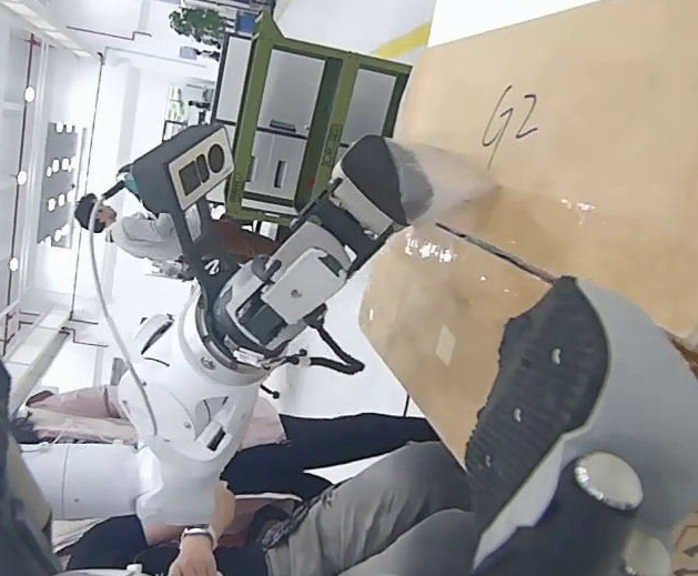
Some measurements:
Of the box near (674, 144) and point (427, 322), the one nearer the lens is the box near (674, 144).
